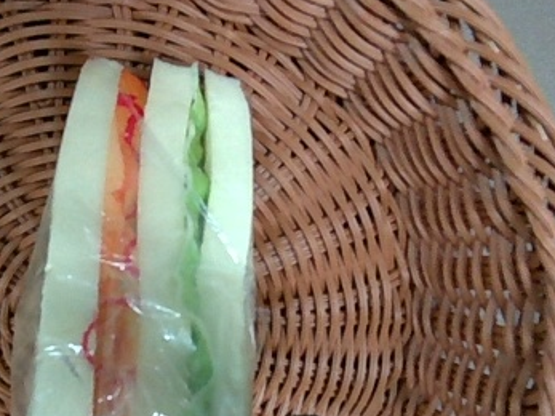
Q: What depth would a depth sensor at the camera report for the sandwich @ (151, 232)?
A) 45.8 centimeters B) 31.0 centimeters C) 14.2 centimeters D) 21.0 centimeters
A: C
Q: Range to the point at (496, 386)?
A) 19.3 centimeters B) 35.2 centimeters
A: A
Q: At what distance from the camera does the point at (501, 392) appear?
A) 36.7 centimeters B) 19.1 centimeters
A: B
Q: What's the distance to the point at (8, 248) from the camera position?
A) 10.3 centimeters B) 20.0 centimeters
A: B
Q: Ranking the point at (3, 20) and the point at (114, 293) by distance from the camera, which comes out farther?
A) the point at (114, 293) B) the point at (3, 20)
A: B
